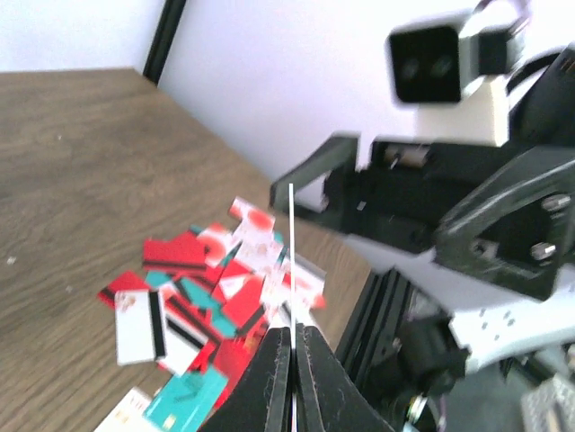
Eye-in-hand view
Operator: Please identify which of the surface at <469, 343> and the surface at <338, 344> is nearest the camera.
Robot: The surface at <469, 343>.
Operator: Say the depth of the surface at <378, 79>. [centimetres]
Robot: 66.2 centimeters.
Operator: Which one is more in the foreground, the surface at <92, 161> or the surface at <75, 411>?
Robot: The surface at <75, 411>.
Operator: Say how far the surface at <85, 160> is from the surface at <51, 270>. [centimetres]
Robot: 20.6 centimeters.
Operator: Relative to the camera, is the surface at <51, 270> farther off than the surface at <85, 160>? True or false?
Robot: False.
Operator: distance from the surface at <75, 411> to the surface at <92, 161>, in centimetres?
Robot: 36.2 centimeters.
